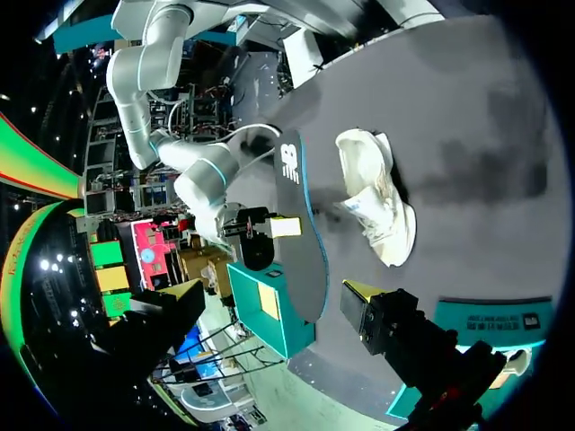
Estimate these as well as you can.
The point at column 393, row 165 and the point at column 269, row 57 differ in depth, and the closer of them is the point at column 393, row 165.
As for the point at column 249, row 376 and the point at column 156, row 294, the farther away is the point at column 249, row 376.
In this photo, of the point at column 323, row 288 and the point at column 180, row 295, the more distant one is the point at column 323, row 288.
The picture puts the point at column 254, row 374 at a depth of 327.6cm.
Taking depth into account, the point at column 180, row 295 and the point at column 249, row 376 are 553.1cm apart.
